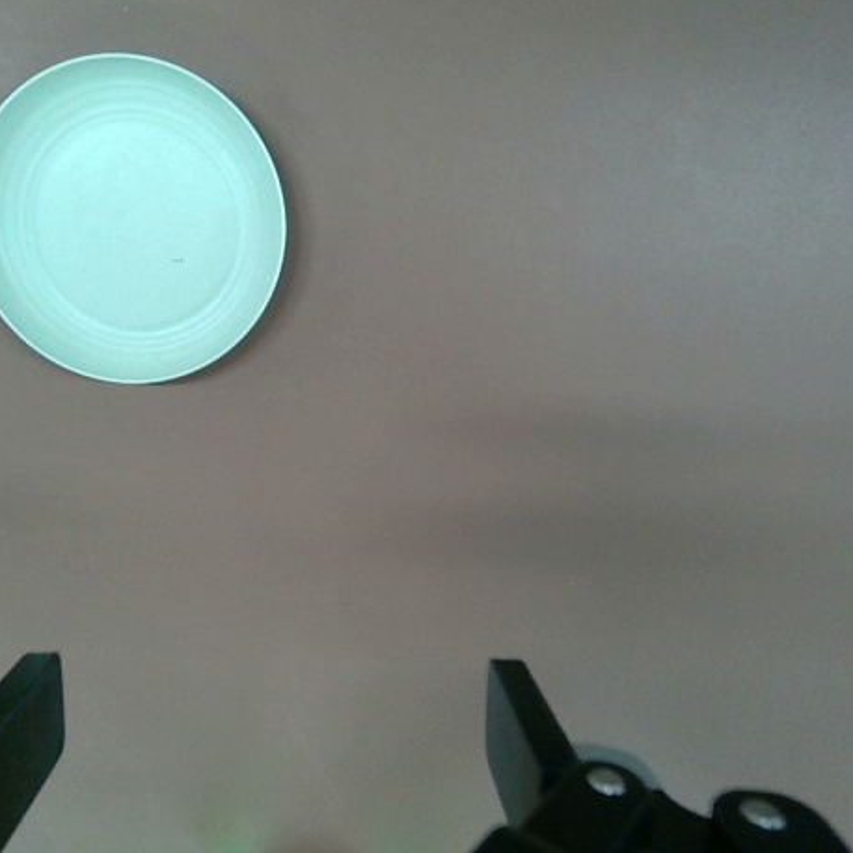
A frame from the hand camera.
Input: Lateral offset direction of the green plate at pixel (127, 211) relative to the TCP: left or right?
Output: Relative to the gripper, the green plate at pixel (127, 211) is on the left.
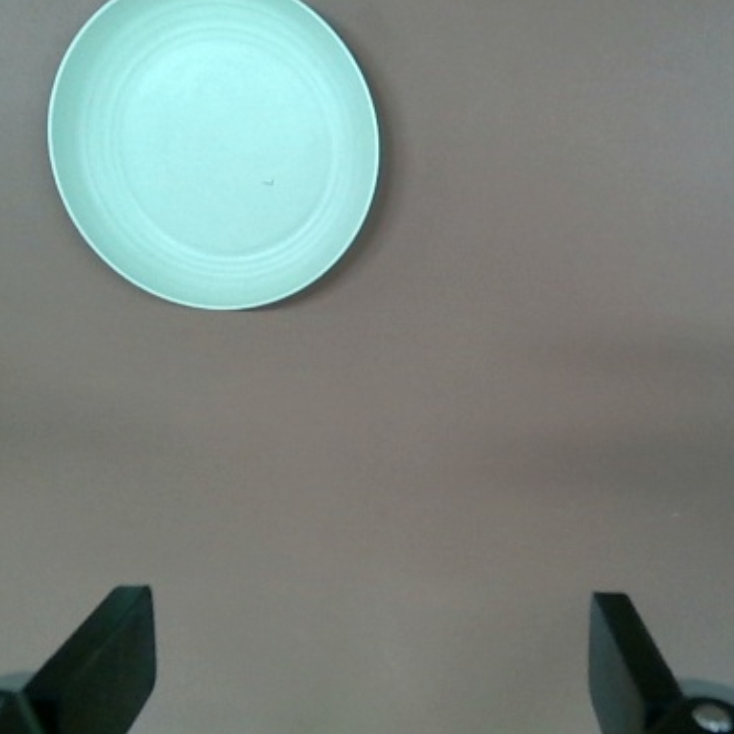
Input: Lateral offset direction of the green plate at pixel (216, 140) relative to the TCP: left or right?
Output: Relative to the gripper, the green plate at pixel (216, 140) is on the left.
